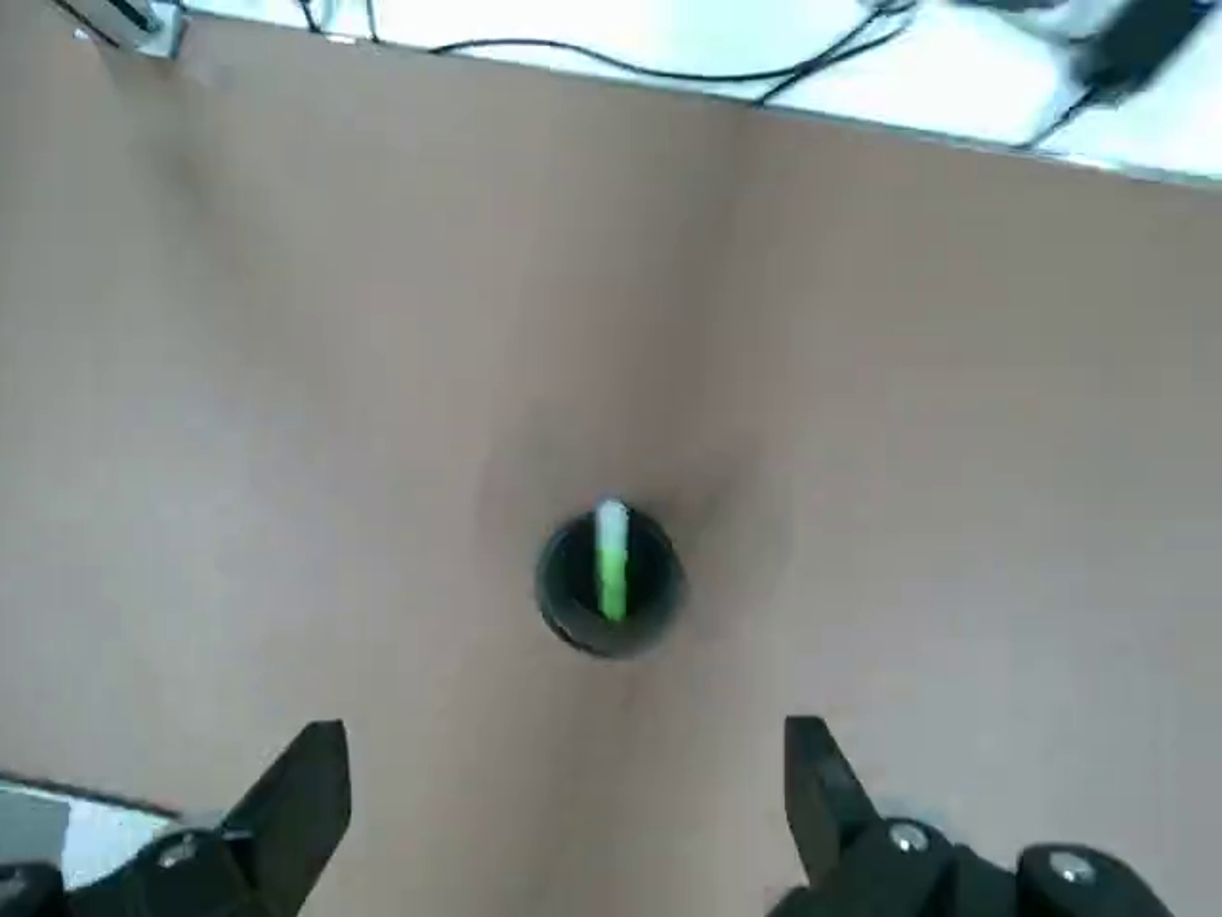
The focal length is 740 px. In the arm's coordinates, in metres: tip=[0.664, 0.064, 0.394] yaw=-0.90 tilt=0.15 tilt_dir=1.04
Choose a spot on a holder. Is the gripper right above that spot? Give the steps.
Holder: pixel (652, 581)
Going straight down, the gripper lands at: (632, 556)
Offset right in the picture ≈ 0.013 m
Offset up in the picture ≈ -0.016 m
Picture right, in the arm's axes = (cos(yaw), sin(yaw)) = (cos(-0.90), sin(-0.90)) = (0.622, -0.783)
Picture up, in the arm's axes = (-sin(yaw), cos(yaw)) = (0.783, 0.622)
Move = offset right × picture right + offset up × picture up = 0.013 × (0.622, -0.783) + (-0.016) × (0.783, 0.622) = (-0.004, -0.020) m
Goal = tip + move = (0.664, 0.064) + (-0.004, -0.020) = (0.660, 0.044) m
Distance to move = √((-0.004)² + (-0.020)²) = 0.02040 m
Lined up (within 0.02 m)? 0.02040 ≥ 0.02, so no
